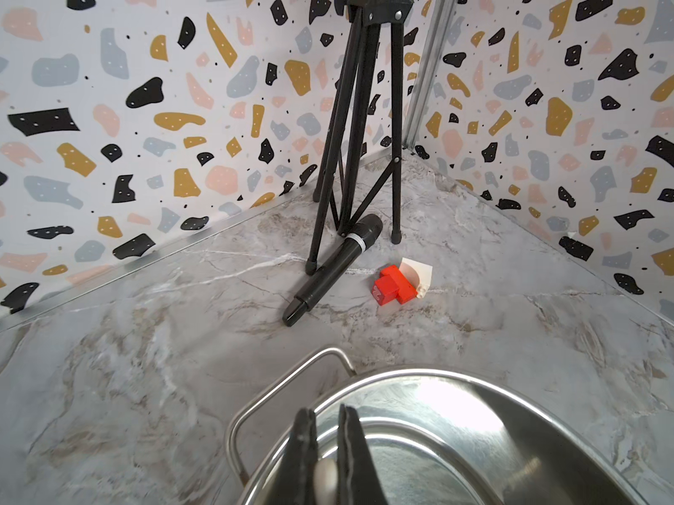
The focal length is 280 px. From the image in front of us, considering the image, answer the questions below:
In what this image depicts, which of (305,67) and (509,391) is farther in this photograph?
(305,67)

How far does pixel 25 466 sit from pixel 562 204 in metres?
0.869

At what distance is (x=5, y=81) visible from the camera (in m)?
0.271

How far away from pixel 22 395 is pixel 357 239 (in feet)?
1.499

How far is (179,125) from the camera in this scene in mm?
400

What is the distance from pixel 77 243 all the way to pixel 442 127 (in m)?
0.739

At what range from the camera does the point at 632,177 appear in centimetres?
48.4

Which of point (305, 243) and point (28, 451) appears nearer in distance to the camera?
point (28, 451)

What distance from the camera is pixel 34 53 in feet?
0.904

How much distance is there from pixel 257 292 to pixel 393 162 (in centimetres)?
26.5

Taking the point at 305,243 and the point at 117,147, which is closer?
the point at 117,147

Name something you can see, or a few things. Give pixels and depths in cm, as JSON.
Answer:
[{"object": "handle", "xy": [325, 479], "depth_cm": 7.1}]

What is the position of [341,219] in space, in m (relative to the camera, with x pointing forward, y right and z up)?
(0.480, 0.007, 0.051)

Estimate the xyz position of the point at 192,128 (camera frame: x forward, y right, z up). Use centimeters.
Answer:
(41.2, -21.2, 16.9)

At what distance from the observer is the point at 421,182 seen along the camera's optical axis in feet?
2.076

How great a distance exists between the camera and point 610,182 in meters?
0.506

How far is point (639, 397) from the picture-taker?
0.382 m

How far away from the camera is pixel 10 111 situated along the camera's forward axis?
28.3 cm
